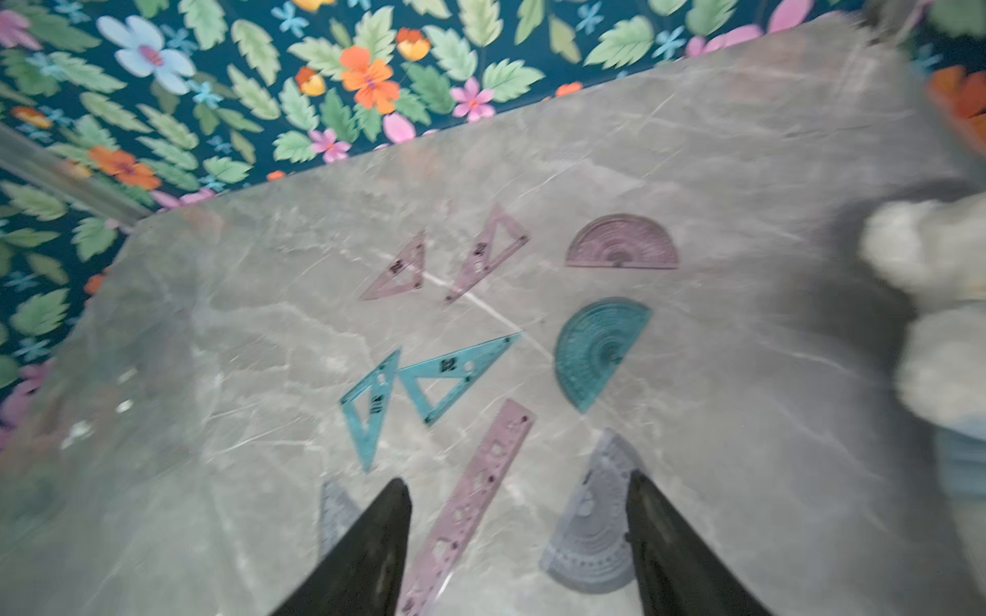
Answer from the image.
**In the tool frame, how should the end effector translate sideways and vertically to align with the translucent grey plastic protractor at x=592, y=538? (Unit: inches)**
2.2 in right / 6.0 in down

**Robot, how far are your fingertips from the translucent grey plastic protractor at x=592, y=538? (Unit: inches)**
7.2 in

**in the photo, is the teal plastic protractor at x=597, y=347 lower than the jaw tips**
no

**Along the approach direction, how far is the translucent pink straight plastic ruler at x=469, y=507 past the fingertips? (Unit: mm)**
109 mm

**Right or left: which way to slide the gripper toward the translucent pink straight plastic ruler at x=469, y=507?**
left

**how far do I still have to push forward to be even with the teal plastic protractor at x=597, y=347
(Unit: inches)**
7.2 in

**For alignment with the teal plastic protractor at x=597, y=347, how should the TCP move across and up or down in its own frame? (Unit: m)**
0.073 m right / 0.076 m down

